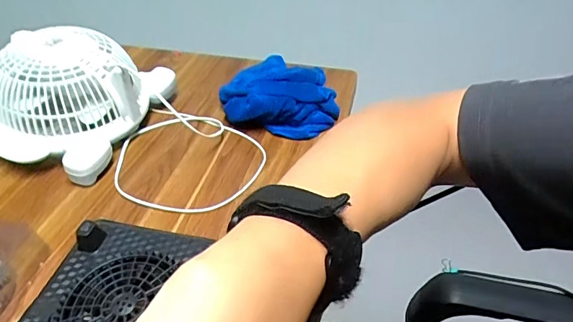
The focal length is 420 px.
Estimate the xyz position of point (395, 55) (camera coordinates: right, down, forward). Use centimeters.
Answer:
(16.8, -16.2, 65.5)

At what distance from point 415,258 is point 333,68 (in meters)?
0.387

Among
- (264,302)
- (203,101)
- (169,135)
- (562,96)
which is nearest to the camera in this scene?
(264,302)

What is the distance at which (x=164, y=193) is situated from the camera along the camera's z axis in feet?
1.922

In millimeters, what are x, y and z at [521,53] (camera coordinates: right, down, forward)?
(322, -148, 582)

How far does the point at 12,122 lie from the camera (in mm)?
604

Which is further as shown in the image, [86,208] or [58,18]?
[58,18]

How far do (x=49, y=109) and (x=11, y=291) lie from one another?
24.9 cm

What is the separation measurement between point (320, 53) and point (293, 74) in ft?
0.447

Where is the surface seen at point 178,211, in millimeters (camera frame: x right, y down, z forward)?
(-142, 66, 558)

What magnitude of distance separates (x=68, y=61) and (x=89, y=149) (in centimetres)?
13.1

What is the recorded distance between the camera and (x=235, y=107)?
676 millimetres

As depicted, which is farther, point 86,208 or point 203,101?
point 203,101

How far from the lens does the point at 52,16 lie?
1.388 meters

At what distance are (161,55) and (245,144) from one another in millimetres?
420

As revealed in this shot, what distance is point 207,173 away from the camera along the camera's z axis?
622 millimetres

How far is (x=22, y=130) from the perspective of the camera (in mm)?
604

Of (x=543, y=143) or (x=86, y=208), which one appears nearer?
(x=543, y=143)

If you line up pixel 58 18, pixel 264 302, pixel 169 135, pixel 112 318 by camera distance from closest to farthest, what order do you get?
pixel 264 302 < pixel 112 318 < pixel 169 135 < pixel 58 18

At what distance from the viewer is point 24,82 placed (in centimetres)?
58.8

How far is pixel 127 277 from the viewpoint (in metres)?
0.420

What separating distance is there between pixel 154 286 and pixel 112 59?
0.390 meters

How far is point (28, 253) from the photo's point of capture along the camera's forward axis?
496 millimetres
